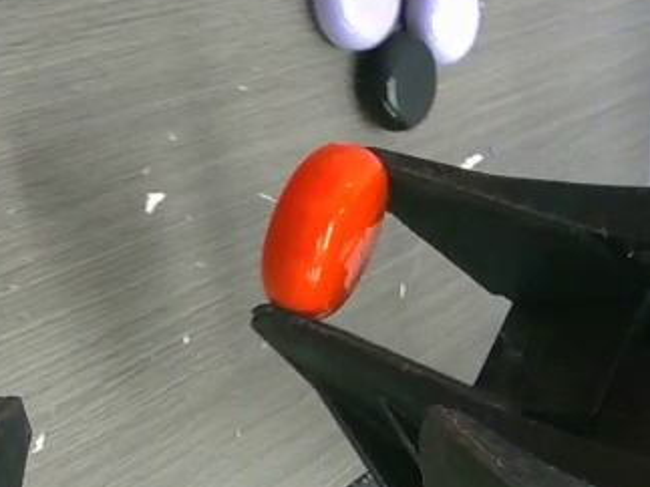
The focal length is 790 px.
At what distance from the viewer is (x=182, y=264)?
33.4 cm

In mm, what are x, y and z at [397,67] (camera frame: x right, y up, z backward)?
(34, 85, -403)

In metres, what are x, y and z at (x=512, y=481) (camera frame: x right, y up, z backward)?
(0.024, -0.031, -0.102)

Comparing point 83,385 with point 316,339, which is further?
point 83,385

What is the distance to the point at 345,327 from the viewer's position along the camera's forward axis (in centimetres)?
42.3

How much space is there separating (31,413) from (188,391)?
7.8 centimetres

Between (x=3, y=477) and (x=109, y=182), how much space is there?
192 mm

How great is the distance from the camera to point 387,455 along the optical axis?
0.753 ft

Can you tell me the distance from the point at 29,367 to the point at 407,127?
23.0 centimetres

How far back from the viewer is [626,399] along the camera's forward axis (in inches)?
8.25

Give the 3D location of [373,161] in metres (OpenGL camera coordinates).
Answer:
(0.012, 0.021, -0.217)

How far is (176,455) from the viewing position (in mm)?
342

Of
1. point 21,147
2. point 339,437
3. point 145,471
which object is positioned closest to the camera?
point 21,147

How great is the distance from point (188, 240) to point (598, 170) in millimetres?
404

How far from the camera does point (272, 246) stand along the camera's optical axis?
0.202 m

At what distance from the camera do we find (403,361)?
20.0 cm

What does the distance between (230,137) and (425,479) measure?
231 millimetres

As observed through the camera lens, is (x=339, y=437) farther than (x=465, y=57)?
No

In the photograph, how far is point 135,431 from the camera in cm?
32.3

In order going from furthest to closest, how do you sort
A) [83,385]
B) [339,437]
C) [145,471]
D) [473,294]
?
[473,294] → [339,437] → [145,471] → [83,385]

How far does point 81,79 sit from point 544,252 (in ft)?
0.572

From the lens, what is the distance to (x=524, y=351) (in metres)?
0.247

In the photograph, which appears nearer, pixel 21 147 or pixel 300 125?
pixel 21 147
